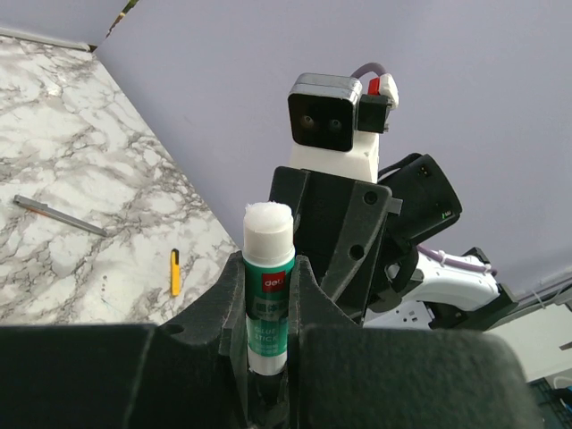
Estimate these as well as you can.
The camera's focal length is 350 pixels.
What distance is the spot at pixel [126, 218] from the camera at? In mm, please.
About 601 millimeters.
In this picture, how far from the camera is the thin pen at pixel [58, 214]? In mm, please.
About 485 millimeters.
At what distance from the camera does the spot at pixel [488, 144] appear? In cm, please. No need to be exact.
About 71 centimeters.
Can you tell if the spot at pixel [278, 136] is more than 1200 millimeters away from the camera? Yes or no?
No.
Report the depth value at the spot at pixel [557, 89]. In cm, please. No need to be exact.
About 66 centimeters.
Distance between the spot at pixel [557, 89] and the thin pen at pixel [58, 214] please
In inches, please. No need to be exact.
About 35 inches.
